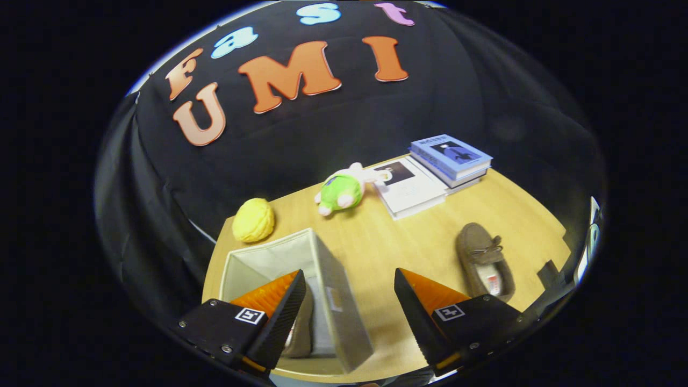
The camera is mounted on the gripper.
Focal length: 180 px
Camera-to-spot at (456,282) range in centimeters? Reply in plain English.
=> The depth of the spot at (456,282) is 26.7 centimetres.
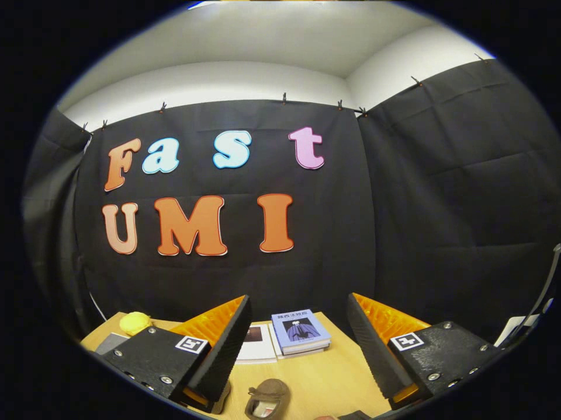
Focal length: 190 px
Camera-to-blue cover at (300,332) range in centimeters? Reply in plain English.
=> The depth of the blue cover at (300,332) is 49.2 centimetres.
